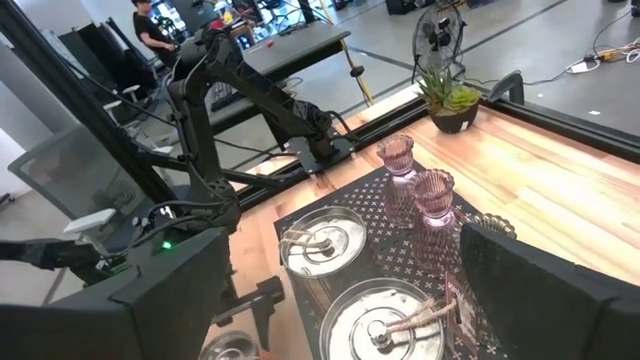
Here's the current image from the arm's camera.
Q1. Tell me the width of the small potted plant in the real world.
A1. 9.2 cm.

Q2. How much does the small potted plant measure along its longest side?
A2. 14.0 cm.

